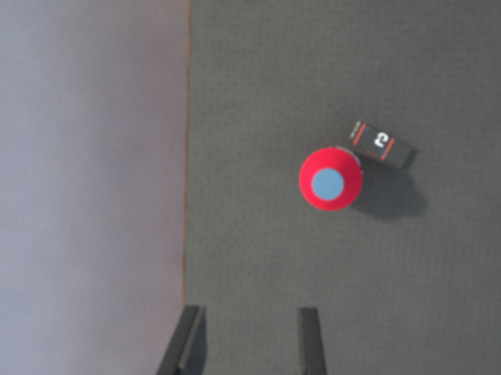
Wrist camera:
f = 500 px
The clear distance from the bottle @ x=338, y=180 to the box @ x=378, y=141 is 9 mm.
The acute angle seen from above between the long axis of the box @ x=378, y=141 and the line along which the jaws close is 26 degrees.
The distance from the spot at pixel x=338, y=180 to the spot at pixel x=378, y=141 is 164 mm.
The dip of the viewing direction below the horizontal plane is 76 degrees.
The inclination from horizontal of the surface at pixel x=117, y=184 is 90 degrees.
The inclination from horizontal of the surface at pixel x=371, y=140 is 0 degrees.
